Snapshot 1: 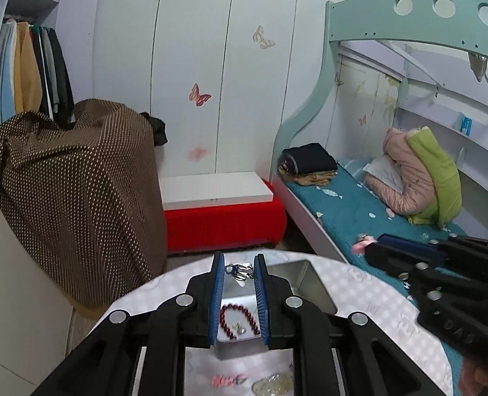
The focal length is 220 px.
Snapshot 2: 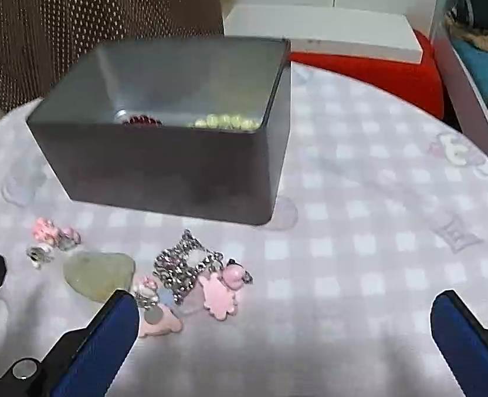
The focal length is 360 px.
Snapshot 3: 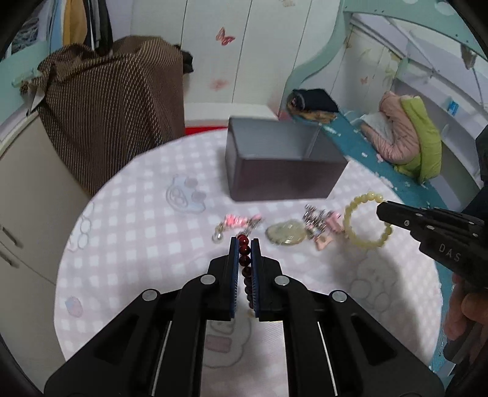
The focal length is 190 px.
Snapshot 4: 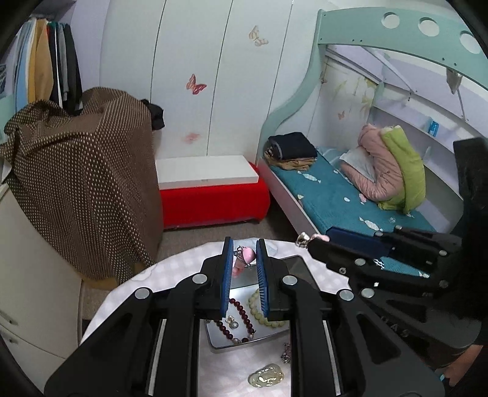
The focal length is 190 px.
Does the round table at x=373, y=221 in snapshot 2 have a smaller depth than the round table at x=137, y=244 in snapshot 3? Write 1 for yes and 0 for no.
0

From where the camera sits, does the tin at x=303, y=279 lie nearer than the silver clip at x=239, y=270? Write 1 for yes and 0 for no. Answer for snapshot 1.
0

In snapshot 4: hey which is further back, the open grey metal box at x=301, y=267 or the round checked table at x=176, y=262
the round checked table

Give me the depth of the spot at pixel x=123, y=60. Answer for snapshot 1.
85.2 cm

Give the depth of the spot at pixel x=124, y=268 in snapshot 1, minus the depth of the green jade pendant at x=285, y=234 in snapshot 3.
38.7 cm

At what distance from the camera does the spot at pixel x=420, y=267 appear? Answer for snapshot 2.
17.5 cm

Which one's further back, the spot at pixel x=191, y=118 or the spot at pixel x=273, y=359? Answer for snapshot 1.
the spot at pixel x=191, y=118

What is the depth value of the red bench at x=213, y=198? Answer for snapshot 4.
106.9 cm

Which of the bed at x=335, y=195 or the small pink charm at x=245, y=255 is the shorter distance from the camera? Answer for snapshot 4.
the small pink charm

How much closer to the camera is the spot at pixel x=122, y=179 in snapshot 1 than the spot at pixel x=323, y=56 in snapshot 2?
42.2 cm

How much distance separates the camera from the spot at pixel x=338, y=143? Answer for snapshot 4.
154.0 cm

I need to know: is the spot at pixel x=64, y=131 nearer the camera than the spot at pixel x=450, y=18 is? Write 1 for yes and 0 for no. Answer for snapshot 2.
1

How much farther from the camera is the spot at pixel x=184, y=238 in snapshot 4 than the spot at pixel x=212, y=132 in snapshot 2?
97.7 cm

